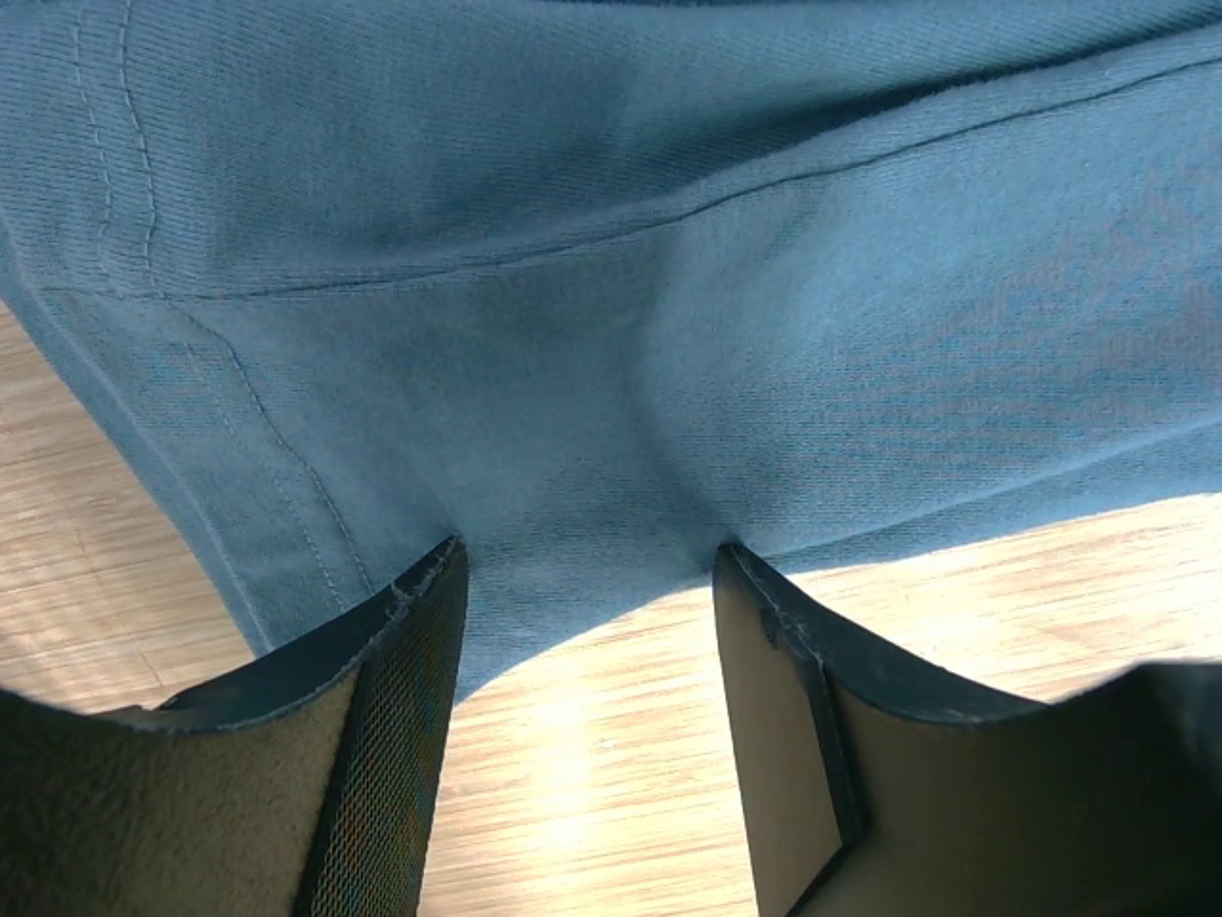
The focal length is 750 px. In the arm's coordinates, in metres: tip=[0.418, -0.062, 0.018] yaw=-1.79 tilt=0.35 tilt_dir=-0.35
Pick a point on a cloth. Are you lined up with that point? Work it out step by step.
Cloth: at (600, 291)
Going straight down, the gripper lands at: (595, 545)
Gap right in the image ~ 0.001 m
Gap up in the image ~ 0.054 m
Image right, in the arm's axes = (cos(yaw), sin(yaw)) = (cos(-1.79), sin(-1.79)) = (-0.217, -0.976)
Image up, in the arm's axes = (-sin(yaw), cos(yaw)) = (0.976, -0.217)
Move = gap right * image right + gap up * image up = 0.001 * (-0.217, -0.976) + 0.054 * (0.976, -0.217) = (0.052, -0.013) m
Goal = tip + move = (0.418, -0.062) + (0.052, -0.013) = (0.470, -0.075) m
Length of the move = sqrt(0.052**2 + (-0.013)**2) = 0.054 m
Lined up (within 0.02 m)? 0.054 >= 0.02, so no
